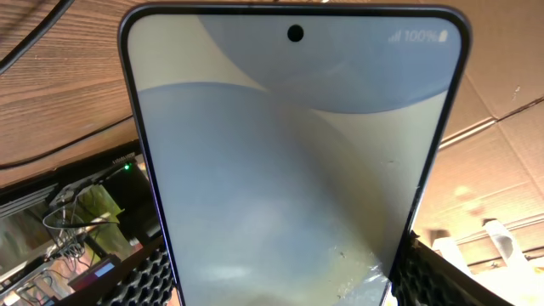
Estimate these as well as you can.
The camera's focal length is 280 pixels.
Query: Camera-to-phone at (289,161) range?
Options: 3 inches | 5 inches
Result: 3 inches
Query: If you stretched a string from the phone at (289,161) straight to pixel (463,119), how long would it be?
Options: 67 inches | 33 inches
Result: 33 inches
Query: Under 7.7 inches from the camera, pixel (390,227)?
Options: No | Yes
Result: Yes
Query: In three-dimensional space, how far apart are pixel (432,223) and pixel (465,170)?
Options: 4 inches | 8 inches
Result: 8 inches
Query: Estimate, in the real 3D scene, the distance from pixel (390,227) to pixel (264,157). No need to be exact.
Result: 2 inches
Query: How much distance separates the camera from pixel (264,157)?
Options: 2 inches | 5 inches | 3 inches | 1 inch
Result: 3 inches
